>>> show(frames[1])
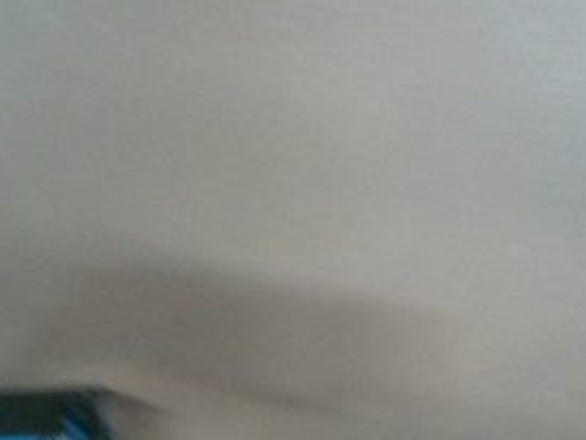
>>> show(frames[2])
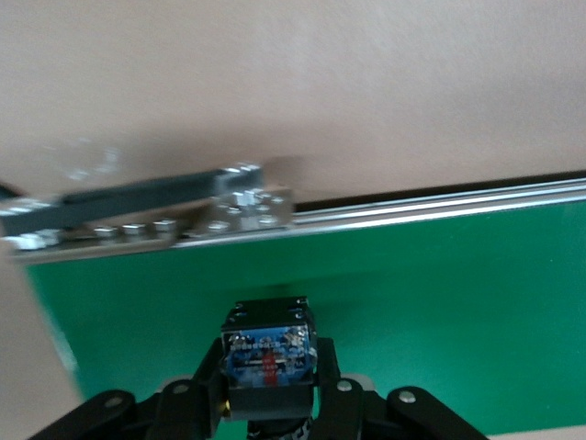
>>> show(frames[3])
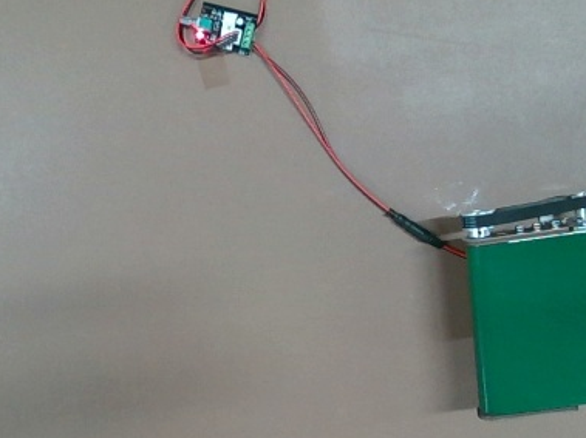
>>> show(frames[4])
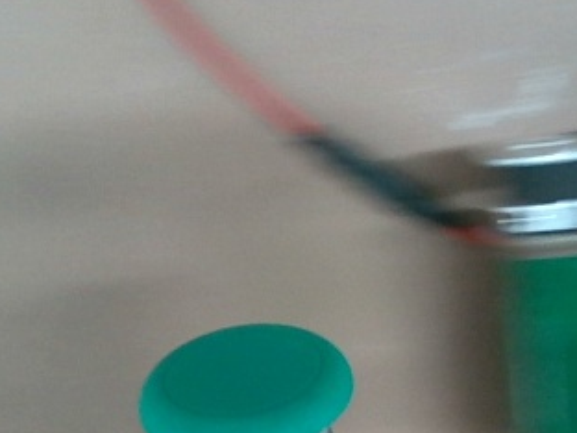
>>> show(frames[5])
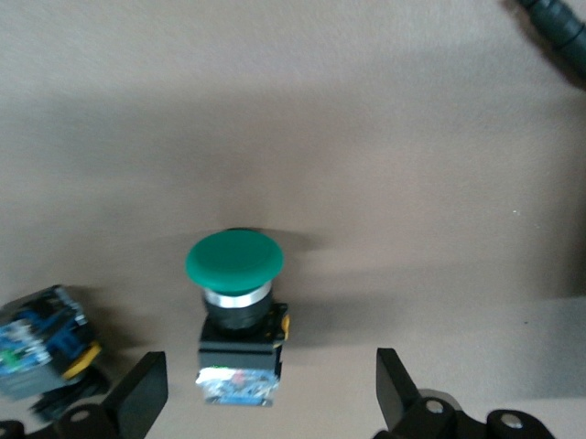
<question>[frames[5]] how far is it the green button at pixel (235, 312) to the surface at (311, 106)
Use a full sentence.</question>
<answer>The distance separating the green button at pixel (235, 312) and the surface at (311, 106) is roughly 8.6 cm.</answer>
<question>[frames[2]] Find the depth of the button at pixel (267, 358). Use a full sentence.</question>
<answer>The button at pixel (267, 358) appears at a camera distance of 13.1 cm.</answer>
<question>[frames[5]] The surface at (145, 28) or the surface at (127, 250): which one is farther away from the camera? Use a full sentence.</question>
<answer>As for the surface at (145, 28) and the surface at (127, 250), the farther away is the surface at (127, 250).</answer>
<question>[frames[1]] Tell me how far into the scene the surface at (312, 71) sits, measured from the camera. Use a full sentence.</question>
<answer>The range from the camera to the surface at (312, 71) is 19.5 cm.</answer>
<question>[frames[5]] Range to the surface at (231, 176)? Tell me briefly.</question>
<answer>The surface at (231, 176) sits 14.8 cm from the camera.</answer>
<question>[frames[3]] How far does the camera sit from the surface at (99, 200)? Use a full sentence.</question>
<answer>Relative to the camera, the surface at (99, 200) sits at a depth of 55.1 cm.</answer>
